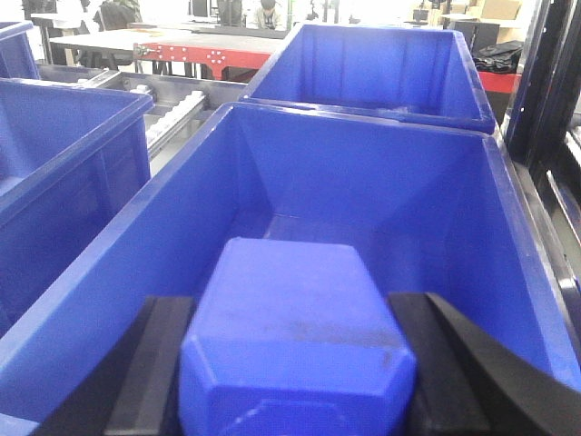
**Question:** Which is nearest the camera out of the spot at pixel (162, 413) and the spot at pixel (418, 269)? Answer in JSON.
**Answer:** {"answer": "spot at pixel (162, 413)"}

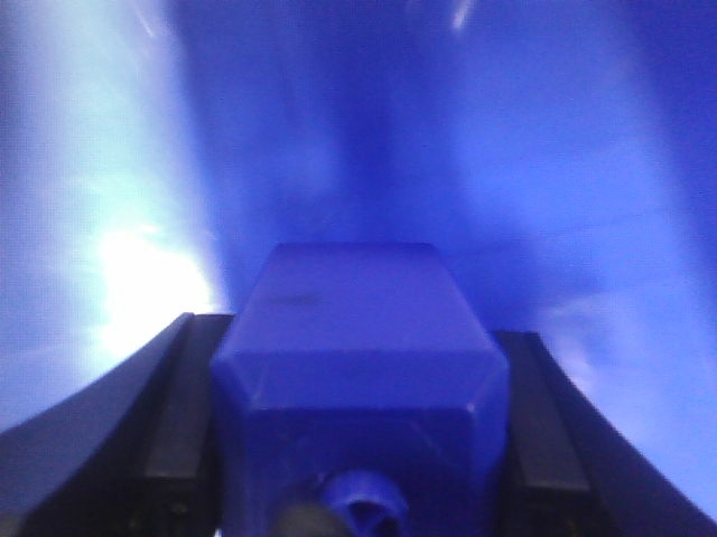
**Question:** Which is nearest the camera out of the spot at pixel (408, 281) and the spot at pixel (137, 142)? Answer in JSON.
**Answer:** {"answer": "spot at pixel (408, 281)"}

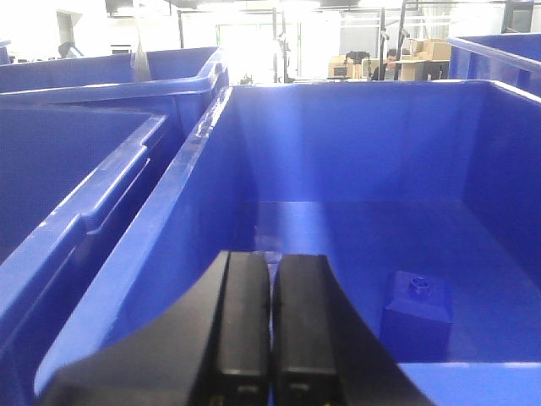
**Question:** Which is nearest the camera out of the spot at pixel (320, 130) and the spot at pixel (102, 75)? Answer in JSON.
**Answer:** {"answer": "spot at pixel (320, 130)"}

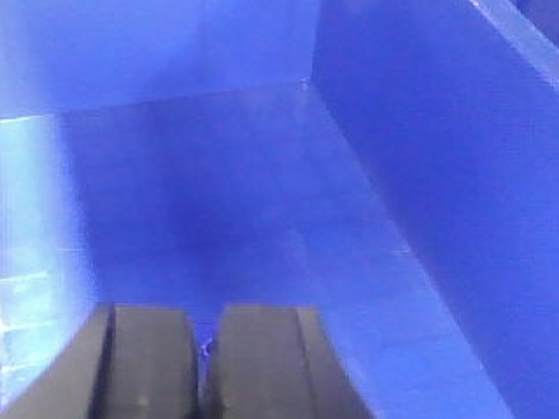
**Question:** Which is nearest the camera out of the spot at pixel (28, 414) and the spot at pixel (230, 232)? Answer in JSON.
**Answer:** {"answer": "spot at pixel (28, 414)"}

